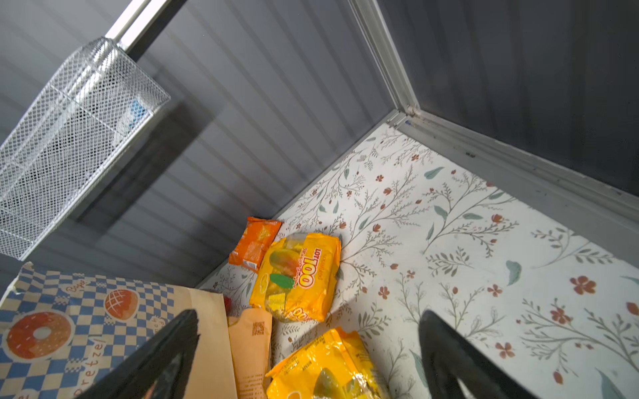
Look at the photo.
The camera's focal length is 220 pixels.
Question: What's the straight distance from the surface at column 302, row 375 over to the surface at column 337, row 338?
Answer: 2.3 in

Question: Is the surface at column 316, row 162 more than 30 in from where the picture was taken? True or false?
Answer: false

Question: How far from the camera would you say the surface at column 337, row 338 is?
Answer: 10.5 in

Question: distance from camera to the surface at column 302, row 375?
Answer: 10.6 in

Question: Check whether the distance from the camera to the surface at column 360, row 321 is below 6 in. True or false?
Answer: false

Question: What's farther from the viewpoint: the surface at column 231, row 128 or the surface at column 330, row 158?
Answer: the surface at column 330, row 158

